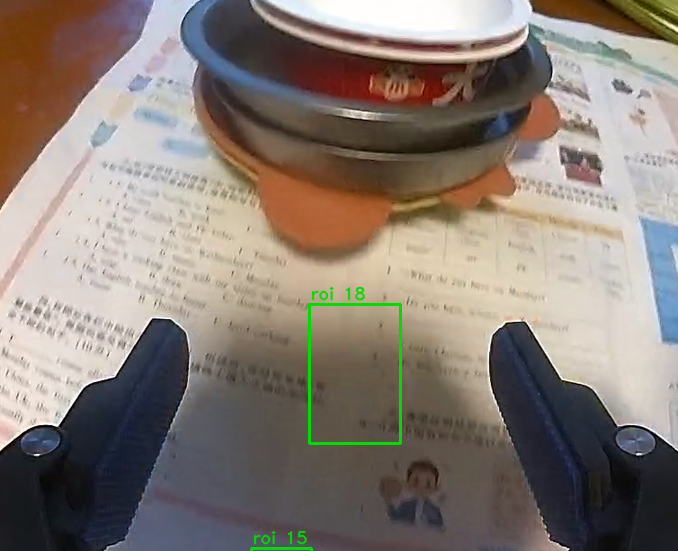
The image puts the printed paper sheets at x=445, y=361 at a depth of 199 mm.
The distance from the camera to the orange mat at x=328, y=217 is 191 mm.
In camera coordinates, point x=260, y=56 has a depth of 184 mm.
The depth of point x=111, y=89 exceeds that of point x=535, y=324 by 43 mm.
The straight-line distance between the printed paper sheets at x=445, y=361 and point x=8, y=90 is 253 mm.
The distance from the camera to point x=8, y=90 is 246 mm.
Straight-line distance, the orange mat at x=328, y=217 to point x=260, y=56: 62 mm.
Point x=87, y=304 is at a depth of 189 mm.
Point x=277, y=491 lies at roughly 164 mm from the camera.
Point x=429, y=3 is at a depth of 213 mm.
